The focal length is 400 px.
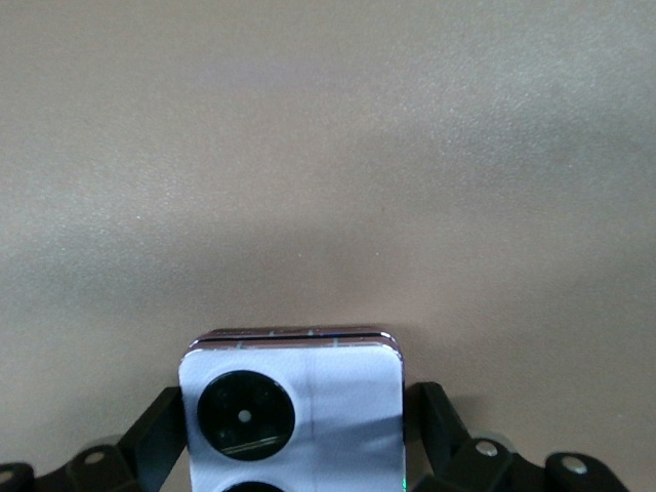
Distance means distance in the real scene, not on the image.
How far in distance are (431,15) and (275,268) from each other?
0.10 m

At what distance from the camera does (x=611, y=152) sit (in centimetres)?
12.8

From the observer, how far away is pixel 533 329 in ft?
0.45

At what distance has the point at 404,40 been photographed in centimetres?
12.6

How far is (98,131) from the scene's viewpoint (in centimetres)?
13.4

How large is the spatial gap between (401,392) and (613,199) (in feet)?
0.31

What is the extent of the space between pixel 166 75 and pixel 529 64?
0.387ft

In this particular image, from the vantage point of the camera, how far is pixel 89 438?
15.1cm

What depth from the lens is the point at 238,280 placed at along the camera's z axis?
0.14 m

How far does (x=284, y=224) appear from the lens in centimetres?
13.6

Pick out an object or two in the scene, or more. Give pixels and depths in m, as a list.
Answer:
- phone (292,400): 0.126 m

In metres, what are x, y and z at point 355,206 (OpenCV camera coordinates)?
(0.008, -0.014, 0.134)

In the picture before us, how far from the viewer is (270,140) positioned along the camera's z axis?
132mm

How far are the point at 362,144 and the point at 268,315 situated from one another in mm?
67

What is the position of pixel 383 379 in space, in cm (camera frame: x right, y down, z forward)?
(1.7, 4.1, 12.4)
